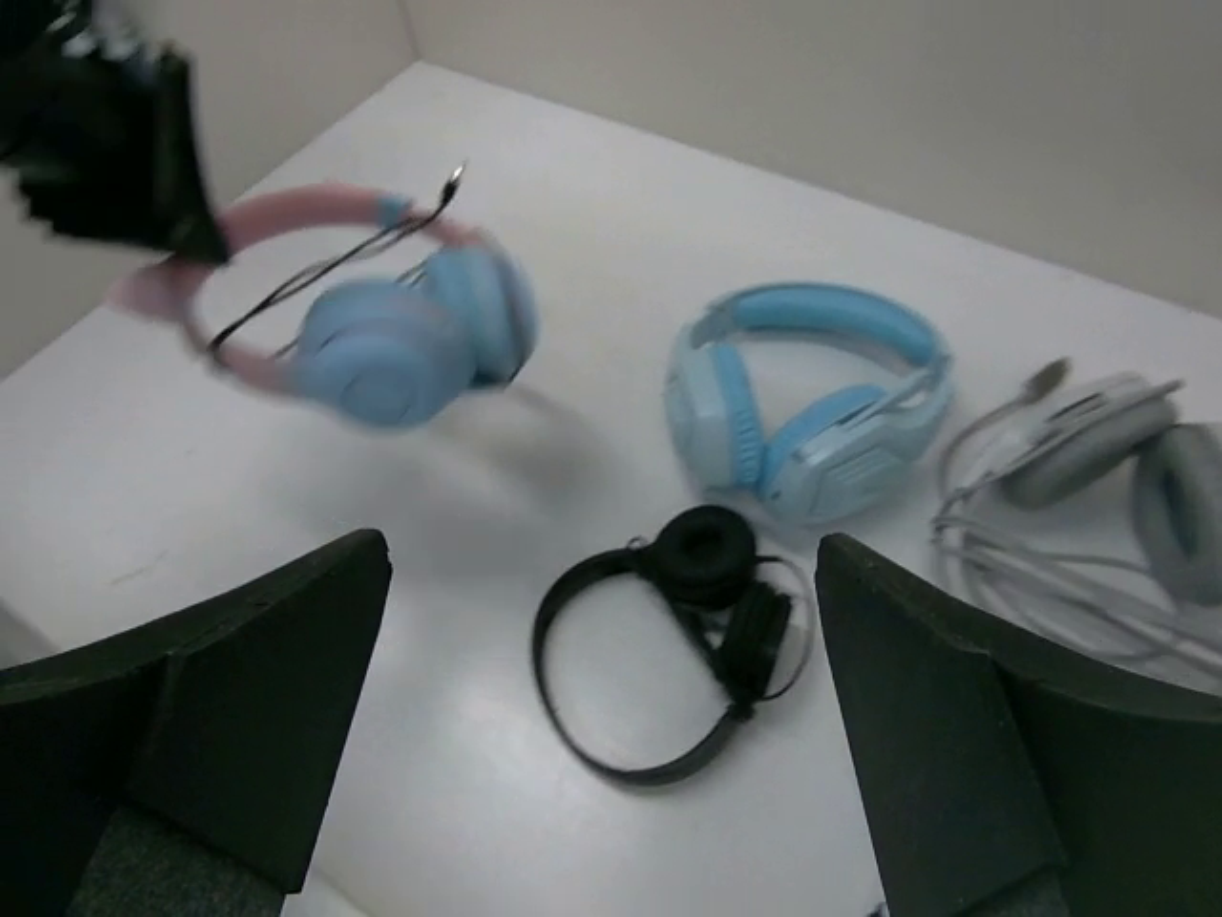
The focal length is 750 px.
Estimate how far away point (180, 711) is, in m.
0.082
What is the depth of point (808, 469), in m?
0.463
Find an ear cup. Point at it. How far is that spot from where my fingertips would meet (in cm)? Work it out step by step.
Where the fingertips would meet: at (598, 549), depth ≈ 14.9 cm
Ear cup: at (1177, 482), depth ≈ 45.6 cm
Forward = object depth - fingertip depth = 45.6 - 14.9 = 30.7 cm
Right of the fingertips ≈ 34.4 cm
Down from the fingertips ≈ -0.1 cm
Total distance = √(forward² + right² + down²) = √(30.7² + 34.4² + (-0.1)²) = 46.1 cm
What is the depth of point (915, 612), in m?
0.101
